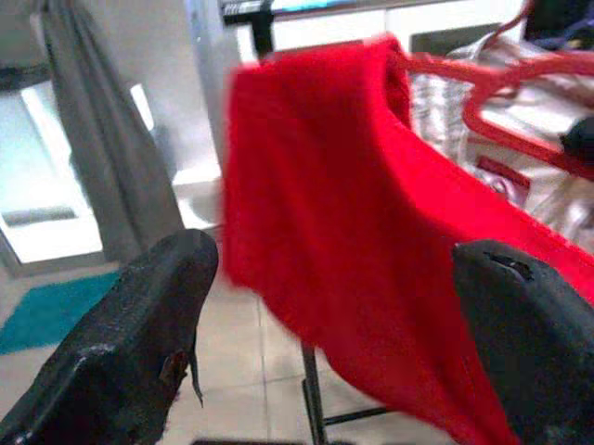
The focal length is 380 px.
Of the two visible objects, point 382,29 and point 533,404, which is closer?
point 533,404

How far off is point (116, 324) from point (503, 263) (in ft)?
0.25

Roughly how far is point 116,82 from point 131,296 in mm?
1177

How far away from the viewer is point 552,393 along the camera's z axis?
6.3 cm

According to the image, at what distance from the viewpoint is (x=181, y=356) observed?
3.04 inches

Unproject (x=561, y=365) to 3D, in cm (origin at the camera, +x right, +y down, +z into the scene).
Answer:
(4.2, 2.3, 6.2)

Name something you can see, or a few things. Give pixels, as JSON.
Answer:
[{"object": "red cloth", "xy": [353, 233]}]

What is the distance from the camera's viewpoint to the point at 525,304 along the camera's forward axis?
7.0 cm

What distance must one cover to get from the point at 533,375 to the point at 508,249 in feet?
0.09

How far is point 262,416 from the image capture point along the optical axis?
2.996 ft

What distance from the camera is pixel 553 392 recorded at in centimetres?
6.3

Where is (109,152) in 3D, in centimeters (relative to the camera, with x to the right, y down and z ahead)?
(-58.4, -21.6, 113.7)

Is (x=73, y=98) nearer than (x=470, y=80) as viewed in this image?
No

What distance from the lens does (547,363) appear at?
0.212 ft

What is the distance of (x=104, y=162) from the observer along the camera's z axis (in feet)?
3.71

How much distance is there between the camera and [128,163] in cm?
115.3

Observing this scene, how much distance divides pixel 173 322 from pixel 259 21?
0.39m

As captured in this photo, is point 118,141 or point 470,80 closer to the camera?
point 470,80
